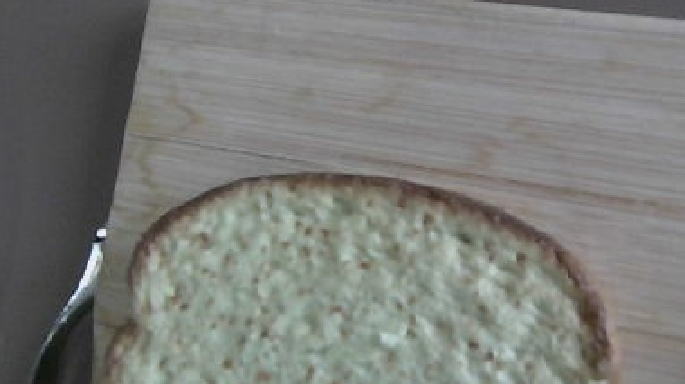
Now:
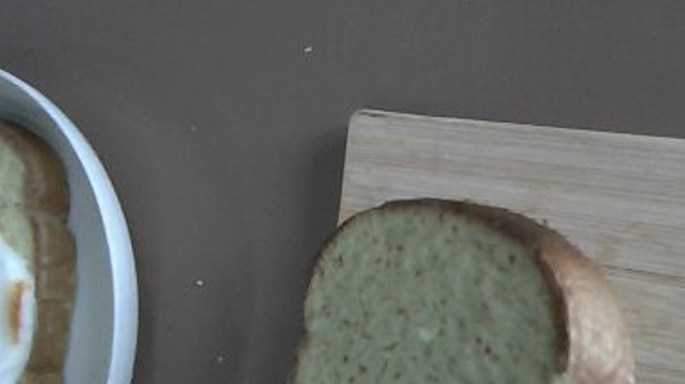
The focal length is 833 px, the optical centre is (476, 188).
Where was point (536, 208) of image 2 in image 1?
[392, 100]
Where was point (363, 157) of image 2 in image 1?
[167, 33]
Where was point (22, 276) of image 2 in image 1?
out of view
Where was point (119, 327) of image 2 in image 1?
out of view
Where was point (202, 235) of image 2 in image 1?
out of view
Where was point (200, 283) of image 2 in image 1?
out of view
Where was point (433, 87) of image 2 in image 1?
out of view
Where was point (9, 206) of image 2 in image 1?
out of view
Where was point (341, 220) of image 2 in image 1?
[132, 115]
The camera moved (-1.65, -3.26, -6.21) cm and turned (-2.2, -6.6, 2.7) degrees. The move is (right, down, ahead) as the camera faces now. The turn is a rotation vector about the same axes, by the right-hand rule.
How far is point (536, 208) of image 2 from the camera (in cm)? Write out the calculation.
Match in image 1: (392, 100)
Lens distortion: small
Without the rotation = (392, 100) rotated by (2.2, 6.6, -2.7) degrees = (483, 70)
Disparity in y = 70 - 208 = -138 px
Pixels from centre = 70 - 188 = -118 px
Depth = (focal length * move down - pixels from centre * move ahead) / disparity = (833 * (-3.26) - (-118) * (-6.21)) / (-138) = (-2715.58 - 732.78) / (-138) = -3448.36 / (-138) = 25.0 cm
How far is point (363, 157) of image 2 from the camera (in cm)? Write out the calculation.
Match in image 1: (167, 33)
Lens distortion: small
Without the rotation = (167, 33) rotated by (2.2, 6.6, -2.7) degrees = (263, 18)
Disparity in y = 18 - 157 = -139 px
Pixels from centre = 18 - 188 = -170 px
Depth = (focal length * move down - pixels from centre * move ahead) / disparity = (833 * (-3.26) - (-170) * (-6.21)) / (-139) = (-2715.58 - 1055.7) / (-139) = -3771.28 / (-139) = 27.1 cm
